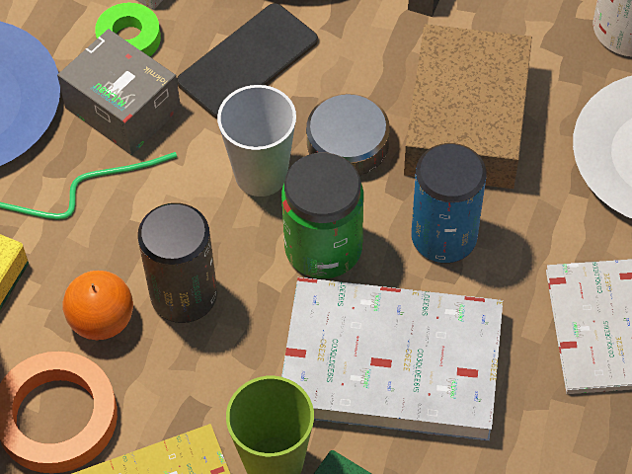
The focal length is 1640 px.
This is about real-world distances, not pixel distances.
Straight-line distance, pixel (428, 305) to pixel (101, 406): 32 cm.
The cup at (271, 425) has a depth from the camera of 151 cm.
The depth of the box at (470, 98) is 166 cm.
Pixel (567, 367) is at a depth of 155 cm.
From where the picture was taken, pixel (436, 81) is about 167 cm away.
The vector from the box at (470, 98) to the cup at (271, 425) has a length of 40 cm.
